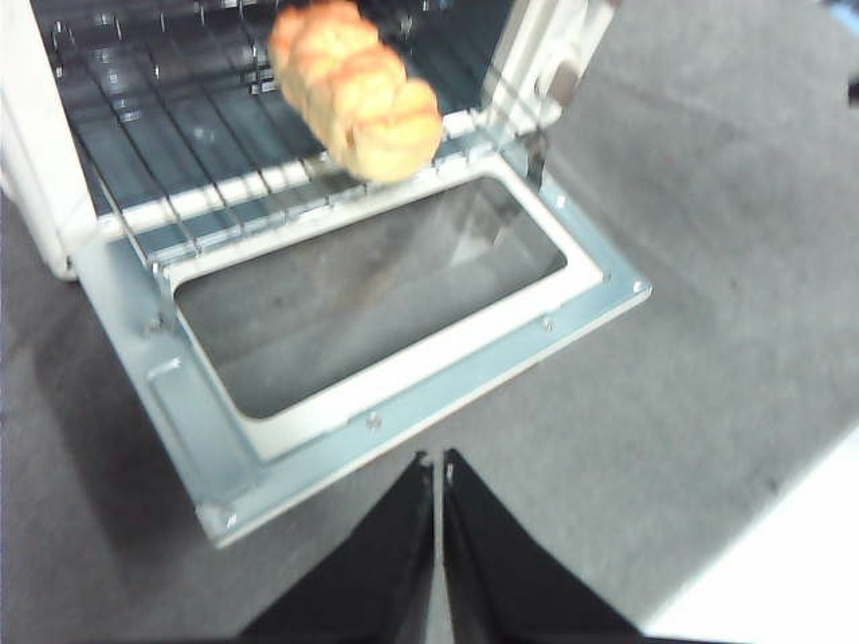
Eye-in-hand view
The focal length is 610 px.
Q: Where does the bread sit laterally compared with the fingertips (millimetres)? A rough figure will do.
A: left: 33
Q: Teleop check — nudging the hand 400 millimetres forward, would it still be short of the bread?
A: No.
Q: Tell me whether the bread is above or below the gripper axis in the wrist view, and how far. In millimetres, please. A rough figure will do.
A: up: 62
